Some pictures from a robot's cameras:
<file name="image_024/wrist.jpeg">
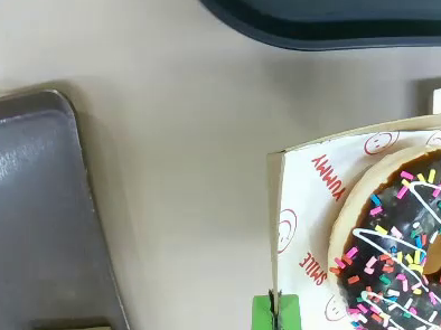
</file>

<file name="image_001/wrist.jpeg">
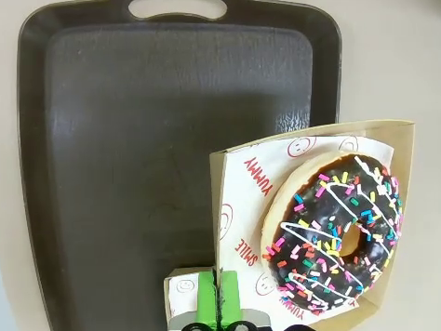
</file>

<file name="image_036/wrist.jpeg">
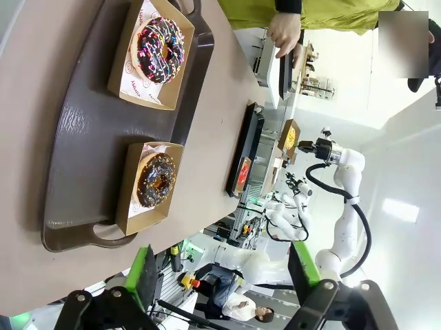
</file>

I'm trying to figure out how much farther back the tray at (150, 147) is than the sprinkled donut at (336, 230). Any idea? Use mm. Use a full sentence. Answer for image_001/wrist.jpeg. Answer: Behind the sprinkled donut at (336, 230), at a greater camera distance, sits the tray at (150, 147), by 148 mm.
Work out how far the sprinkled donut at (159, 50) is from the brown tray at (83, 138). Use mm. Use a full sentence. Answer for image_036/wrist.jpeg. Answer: distance from the sprinkled donut at (159, 50) to the brown tray at (83, 138) is roughly 146 mm
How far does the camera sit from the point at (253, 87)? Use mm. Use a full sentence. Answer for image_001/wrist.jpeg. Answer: From the lens, the point at (253, 87) is about 299 mm away.
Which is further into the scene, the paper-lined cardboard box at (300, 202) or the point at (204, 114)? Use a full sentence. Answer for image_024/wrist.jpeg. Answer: Of the paper-lined cardboard box at (300, 202) and the point at (204, 114), the one sitting further away is the point at (204, 114).
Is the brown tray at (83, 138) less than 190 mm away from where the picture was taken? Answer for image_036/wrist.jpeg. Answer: no
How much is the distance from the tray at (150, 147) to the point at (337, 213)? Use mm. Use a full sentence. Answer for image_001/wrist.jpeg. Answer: The distance separating the tray at (150, 147) and the point at (337, 213) is roughly 196 mm.
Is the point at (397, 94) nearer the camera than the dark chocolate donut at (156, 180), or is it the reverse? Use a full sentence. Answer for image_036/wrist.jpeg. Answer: Of the two, the point at (397, 94) and the dark chocolate donut at (156, 180), the one nearest the camera is the dark chocolate donut at (156, 180).
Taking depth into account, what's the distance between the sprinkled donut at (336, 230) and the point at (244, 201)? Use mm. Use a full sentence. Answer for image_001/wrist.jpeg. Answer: The real-world distance between the sprinkled donut at (336, 230) and the point at (244, 201) is approximately 49 mm.
